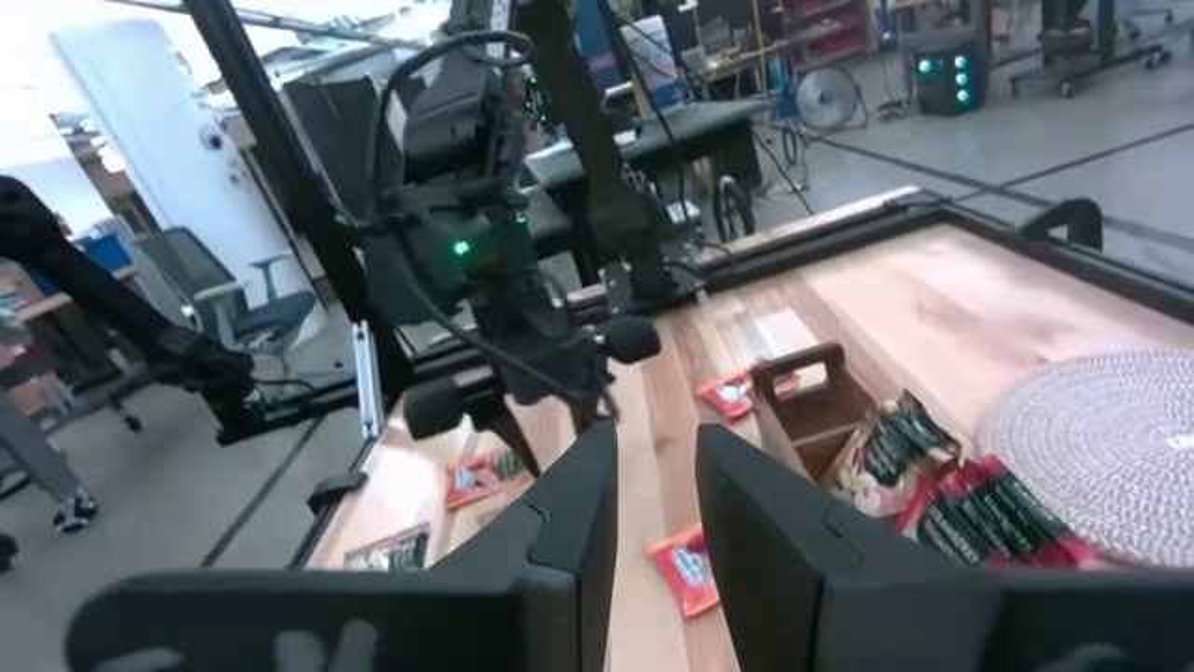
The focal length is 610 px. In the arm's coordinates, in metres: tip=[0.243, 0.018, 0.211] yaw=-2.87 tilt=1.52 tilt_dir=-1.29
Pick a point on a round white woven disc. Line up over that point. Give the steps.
Round white woven disc: pixel (1088, 430)
Going straight down, the gripper lands: below the picture
Error right in the picture ~ 0.242 m
Error up in the picture ~ 0.221 m
Picture right, in the arm's axes = (cos(yaw), sin(yaw)) = (cos(-2.87), sin(-2.87)) = (-0.963, -0.268)
Picture up, in the arm's axes = (-sin(yaw), cos(yaw)) = (0.268, -0.963)
Move = error right * picture right + error up * picture up = 0.242 * (-0.963, -0.268) + 0.221 * (0.268, -0.963) = (-0.174, -0.278) m
Target = tip + move = (0.243, 0.018) + (-0.174, -0.278) = (0.069, -0.260) m
Distance to move = sqrt((-0.174)**2 + (-0.278)**2) = 0.328 m
Lined up before the move (within 0.02 m)? 0.328 >= 0.02, so no
